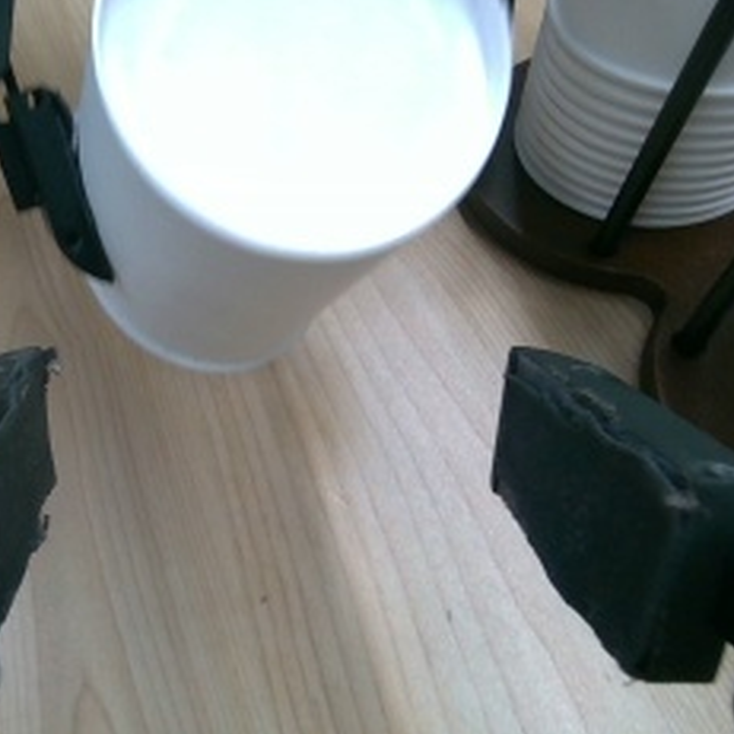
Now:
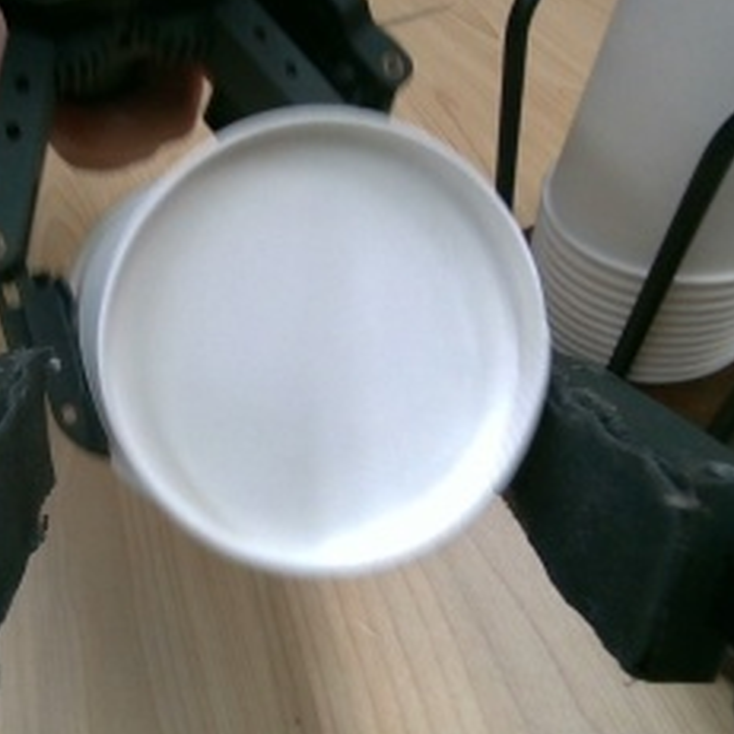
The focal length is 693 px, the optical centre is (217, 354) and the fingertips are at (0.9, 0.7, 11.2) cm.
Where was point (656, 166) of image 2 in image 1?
out of view
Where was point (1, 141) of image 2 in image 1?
out of view
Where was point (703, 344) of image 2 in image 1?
[726, 176]
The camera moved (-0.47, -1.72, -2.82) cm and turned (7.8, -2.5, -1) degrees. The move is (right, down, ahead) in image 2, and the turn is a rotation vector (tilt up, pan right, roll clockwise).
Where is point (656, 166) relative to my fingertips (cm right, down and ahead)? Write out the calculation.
In image 1: out of view, so can't triangulate
Estimated depth ≈ 18.2 cm
Right of the camera = (x - centre x) × depth / focal length = (656 - 217) × 18.2 / 693 = 11.5 cm
Down from the camera = (y - centre y) × depth / focal length = (166 - 354) × 18.2 / 693 = -4.9 cm
Offset = (right, down, depth) - fingertips = (11.5, -4.9, 18.2) - (0.9, 0.7, 11.2) = (10.6, -5.6, 7.0) cm
If I closed now, would that point be between the fingertips? no
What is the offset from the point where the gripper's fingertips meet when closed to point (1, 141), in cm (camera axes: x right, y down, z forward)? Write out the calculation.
In image 1: out of view, so can't triangulate
Estimated depth ≈ 13.6 cm
Right of the camera = (x - centre x) × depth / focal length = (1 - 217) × 13.6 / 693 = -4.2 cm
Down from the camera = (y - centre y) × depth / focal length = (141 - 354) × 13.6 / 693 = -4.2 cm
Offset = (right, down, depth) - fingertips = (-4.2, -4.2, 13.6) - (0.9, 0.7, 11.2) = (-5.1, -4.9, 2.4) cm
If I closed now, would that point be between the fingertips? no
